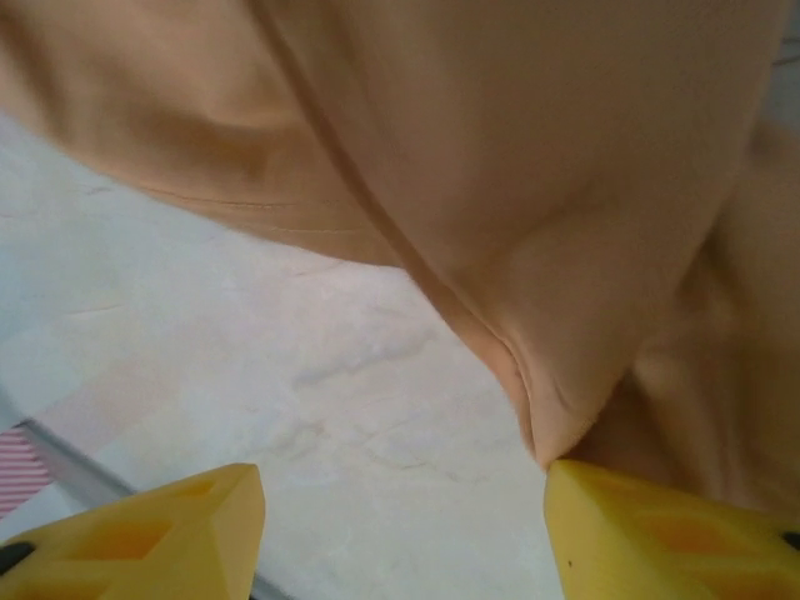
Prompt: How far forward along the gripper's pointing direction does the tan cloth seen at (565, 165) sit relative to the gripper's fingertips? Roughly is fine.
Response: About 0.01 m

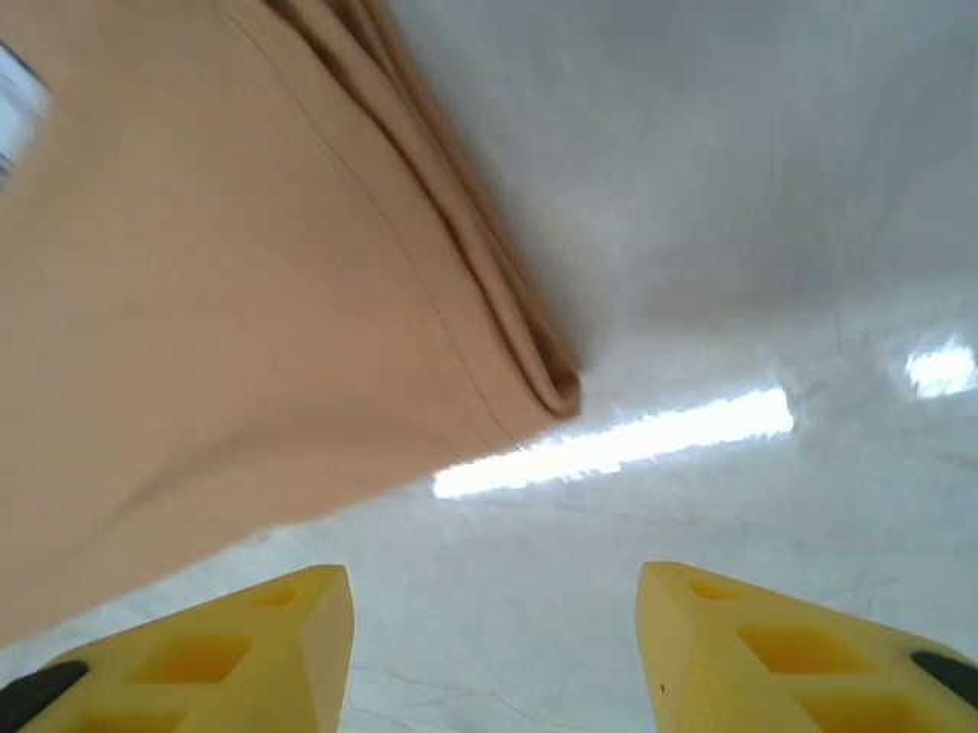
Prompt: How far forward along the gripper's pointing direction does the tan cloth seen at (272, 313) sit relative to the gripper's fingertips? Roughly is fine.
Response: About 0.07 m

